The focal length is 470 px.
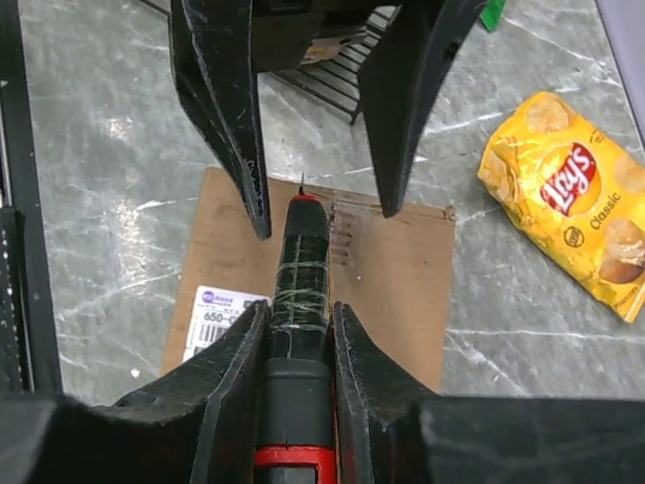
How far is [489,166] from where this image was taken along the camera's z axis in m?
0.522

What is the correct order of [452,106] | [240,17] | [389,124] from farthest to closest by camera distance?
[452,106] → [389,124] → [240,17]

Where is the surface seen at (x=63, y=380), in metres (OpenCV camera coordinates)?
(-0.264, 0.140, 0.469)

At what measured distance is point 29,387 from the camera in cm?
46.4

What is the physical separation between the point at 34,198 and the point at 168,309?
0.626 feet

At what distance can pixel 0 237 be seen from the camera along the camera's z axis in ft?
1.607

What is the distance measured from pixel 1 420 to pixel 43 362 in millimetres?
522

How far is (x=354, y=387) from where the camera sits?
8.3cm

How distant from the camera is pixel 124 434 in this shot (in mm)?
43

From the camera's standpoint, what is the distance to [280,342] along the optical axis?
12.1 cm

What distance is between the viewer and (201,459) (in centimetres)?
6.5

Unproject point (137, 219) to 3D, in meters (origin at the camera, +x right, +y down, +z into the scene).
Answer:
(-0.200, -0.025, 0.508)

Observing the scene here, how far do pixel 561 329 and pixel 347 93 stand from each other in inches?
14.39

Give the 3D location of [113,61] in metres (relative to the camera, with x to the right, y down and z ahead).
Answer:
(-0.239, -0.206, 0.539)

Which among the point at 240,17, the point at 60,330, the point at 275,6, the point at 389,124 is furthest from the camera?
the point at 60,330

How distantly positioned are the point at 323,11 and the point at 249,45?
0.048 meters

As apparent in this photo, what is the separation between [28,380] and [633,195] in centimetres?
68.7

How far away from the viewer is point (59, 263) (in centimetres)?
49.1

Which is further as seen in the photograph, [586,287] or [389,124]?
[586,287]

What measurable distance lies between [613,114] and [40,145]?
679mm

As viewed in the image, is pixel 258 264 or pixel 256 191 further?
pixel 258 264

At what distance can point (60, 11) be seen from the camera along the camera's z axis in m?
0.545
